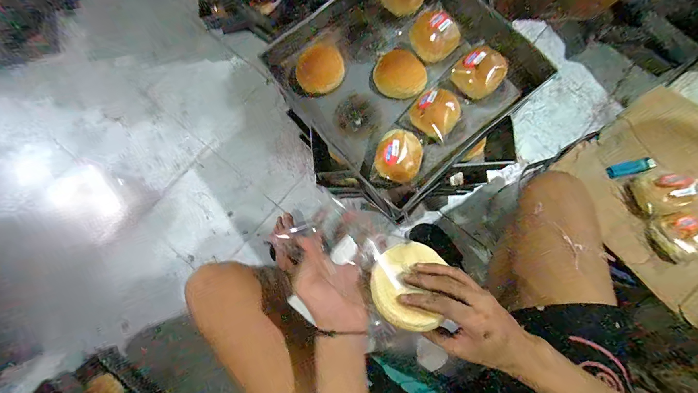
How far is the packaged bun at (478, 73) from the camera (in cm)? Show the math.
Opposite edges: (500, 53), (460, 92)
Real size ≈ 11.2 cm
Size in the image = √((500 − 460)² + (92 − 53)²) = 56 px
Focal length ≈ 310 px
Depth = focal length × real size ÷ size in the image = 310 × 11.2 ÷ 56 = 62.0 cm
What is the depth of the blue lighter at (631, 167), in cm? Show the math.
Opposite edges: (606, 173), (655, 162)
Real size ≈ 9.8 cm
Size in the image = √((655 − 606)² + (173 − 162)²) = 50 px
Depth = focal length × real size ÷ size in the image = 310 × 9.8 ÷ 50 = 60.8 cm
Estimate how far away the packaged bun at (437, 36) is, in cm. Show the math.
Opposite edges: (414, 51), (453, 19)
Real size ≈ 10.4 cm
Size in the image = √((453 − 414)² + (51 − 19)²) = 50 px
Depth = focal length × real size ÷ size in the image = 310 × 10.4 ÷ 50 = 64.5 cm
